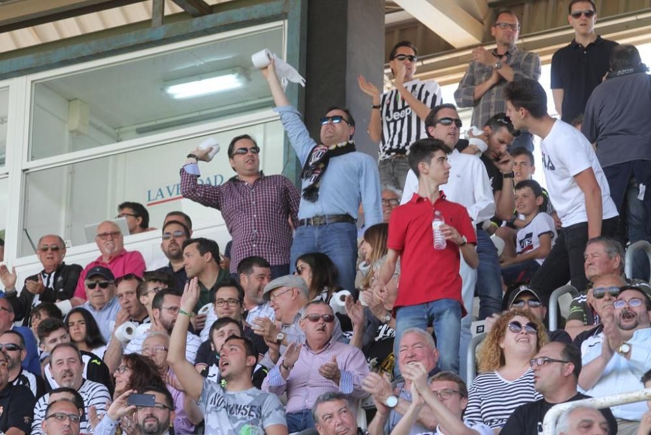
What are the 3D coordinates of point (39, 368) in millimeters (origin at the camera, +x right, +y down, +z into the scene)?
(-2072, 1094, 18687)

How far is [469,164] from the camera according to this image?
57.0ft

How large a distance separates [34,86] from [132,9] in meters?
1.33

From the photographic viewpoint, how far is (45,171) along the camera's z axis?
25.9 meters

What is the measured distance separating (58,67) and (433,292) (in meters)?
12.3

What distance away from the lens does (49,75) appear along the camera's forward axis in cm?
2659

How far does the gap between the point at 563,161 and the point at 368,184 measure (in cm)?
290

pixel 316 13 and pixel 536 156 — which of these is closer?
pixel 316 13

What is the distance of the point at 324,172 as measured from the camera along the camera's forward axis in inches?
740

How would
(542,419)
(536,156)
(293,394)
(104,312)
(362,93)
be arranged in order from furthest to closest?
1. (536,156)
2. (362,93)
3. (104,312)
4. (293,394)
5. (542,419)

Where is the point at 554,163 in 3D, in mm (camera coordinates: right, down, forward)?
(1425, -336, 16031)

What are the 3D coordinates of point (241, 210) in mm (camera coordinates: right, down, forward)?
(-637, -54, 19500)

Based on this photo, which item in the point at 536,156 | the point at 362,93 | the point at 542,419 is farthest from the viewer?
the point at 536,156

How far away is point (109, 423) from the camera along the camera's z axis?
14.5 metres

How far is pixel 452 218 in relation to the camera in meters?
15.4

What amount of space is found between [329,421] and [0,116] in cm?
1405

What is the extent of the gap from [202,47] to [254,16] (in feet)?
2.59

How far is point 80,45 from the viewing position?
26234 mm

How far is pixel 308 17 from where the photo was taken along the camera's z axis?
24531mm

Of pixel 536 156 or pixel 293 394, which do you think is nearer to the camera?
pixel 293 394

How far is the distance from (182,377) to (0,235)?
1183 cm

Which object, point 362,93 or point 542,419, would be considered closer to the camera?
point 542,419

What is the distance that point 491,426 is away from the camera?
1316 centimetres
